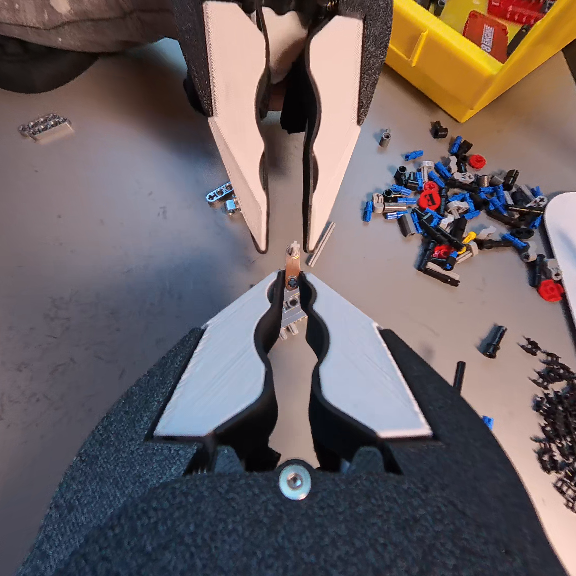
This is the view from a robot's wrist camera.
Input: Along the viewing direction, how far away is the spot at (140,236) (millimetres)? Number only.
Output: 208
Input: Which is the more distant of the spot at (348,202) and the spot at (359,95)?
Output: spot at (348,202)
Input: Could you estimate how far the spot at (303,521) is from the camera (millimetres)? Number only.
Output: 45
